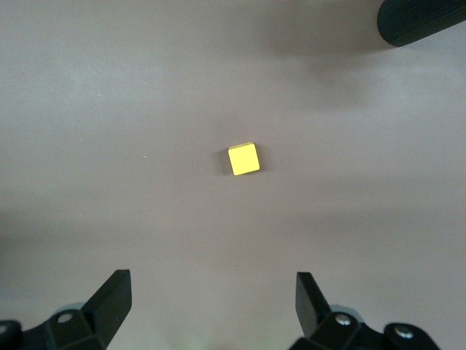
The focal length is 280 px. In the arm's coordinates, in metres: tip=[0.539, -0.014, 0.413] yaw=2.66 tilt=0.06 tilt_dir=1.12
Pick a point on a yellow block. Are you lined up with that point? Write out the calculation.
Yellow block: pixel (243, 154)
Where the gripper would land: (227, 170)
Gap right in the image ~ 0.032 m
Gap up in the image ~ 0.037 m
Image right, in the arm's axes = (cos(yaw), sin(yaw)) = (cos(2.66), sin(2.66)) = (-0.886, 0.463)
Image up, in the arm's axes = (-sin(yaw), cos(yaw)) = (-0.463, -0.886)
Move = gap right * image right + gap up * image up = 0.032 * (-0.886, 0.463) + 0.037 * (-0.463, -0.886) = (-0.045, -0.018) m
New position = tip + move = (0.539, -0.014) + (-0.045, -0.018) = (0.494, -0.032) m
Distance to move = sqrt((-0.045)**2 + (-0.018)**2) = 0.048 m
Lined up (within 0.02 m)? 0.048 >= 0.02, so no
